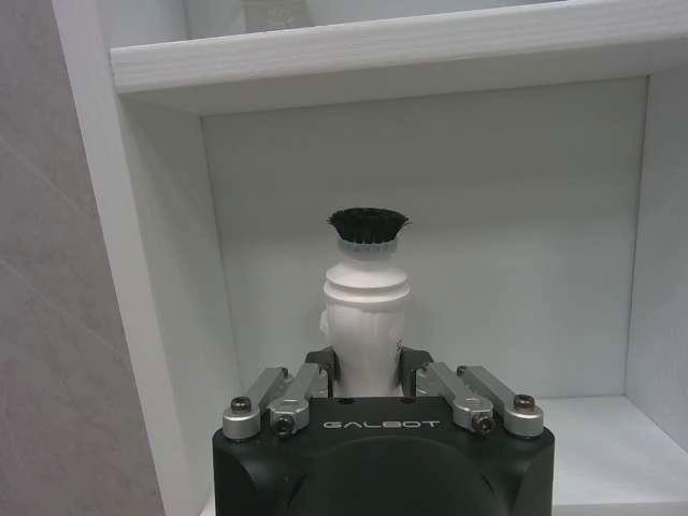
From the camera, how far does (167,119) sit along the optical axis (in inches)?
8.31

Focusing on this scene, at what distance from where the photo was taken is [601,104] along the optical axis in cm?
24.8

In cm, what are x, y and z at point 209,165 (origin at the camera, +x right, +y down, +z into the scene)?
(-8.7, -6.3, 26.6)

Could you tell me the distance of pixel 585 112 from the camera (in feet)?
0.818

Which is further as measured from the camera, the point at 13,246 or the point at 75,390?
the point at 75,390

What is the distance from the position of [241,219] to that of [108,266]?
105 millimetres

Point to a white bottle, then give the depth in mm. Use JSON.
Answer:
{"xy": [367, 324], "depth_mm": 189}

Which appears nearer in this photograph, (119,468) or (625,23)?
(625,23)

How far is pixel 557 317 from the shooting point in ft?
0.921

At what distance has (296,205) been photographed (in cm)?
27.2

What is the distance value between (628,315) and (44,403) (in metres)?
0.430

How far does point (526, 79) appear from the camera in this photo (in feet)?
0.726

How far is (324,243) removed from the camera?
277 mm

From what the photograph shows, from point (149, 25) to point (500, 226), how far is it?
0.224 m

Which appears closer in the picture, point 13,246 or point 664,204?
point 664,204

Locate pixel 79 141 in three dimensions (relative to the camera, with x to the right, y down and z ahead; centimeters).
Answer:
(-17.6, -8.1, 27.5)

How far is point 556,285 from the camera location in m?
0.276

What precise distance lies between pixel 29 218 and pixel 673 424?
42.9 centimetres
